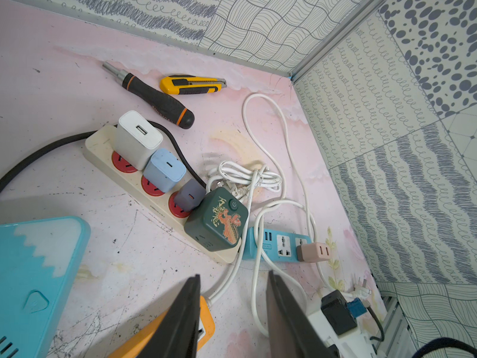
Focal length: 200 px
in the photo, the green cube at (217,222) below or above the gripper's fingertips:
above
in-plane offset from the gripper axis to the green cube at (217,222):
20 millimeters left, 67 millimeters down
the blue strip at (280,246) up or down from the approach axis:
down
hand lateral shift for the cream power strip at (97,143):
171 millimeters left
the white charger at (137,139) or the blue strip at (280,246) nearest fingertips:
the white charger
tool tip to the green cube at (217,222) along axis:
127 millimeters
